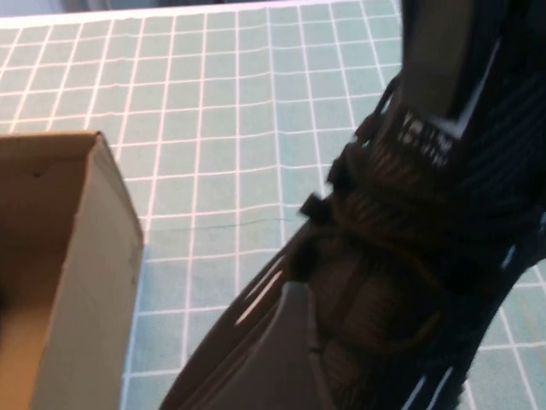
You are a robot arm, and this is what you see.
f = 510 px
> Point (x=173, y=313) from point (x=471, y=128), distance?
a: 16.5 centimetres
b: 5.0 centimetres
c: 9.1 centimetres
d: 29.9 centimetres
d
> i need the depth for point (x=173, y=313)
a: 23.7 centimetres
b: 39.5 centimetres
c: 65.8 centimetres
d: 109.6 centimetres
b
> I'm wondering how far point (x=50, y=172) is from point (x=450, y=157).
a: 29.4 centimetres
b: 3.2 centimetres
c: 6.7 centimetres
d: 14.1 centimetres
a
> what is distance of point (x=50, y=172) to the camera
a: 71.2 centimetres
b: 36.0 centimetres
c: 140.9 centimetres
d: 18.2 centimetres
b
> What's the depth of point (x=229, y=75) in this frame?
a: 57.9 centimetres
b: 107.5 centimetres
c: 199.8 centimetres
a
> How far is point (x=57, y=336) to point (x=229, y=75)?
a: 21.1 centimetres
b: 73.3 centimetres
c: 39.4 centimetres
c
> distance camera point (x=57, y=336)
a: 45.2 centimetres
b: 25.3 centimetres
b
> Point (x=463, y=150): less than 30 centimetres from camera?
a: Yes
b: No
a
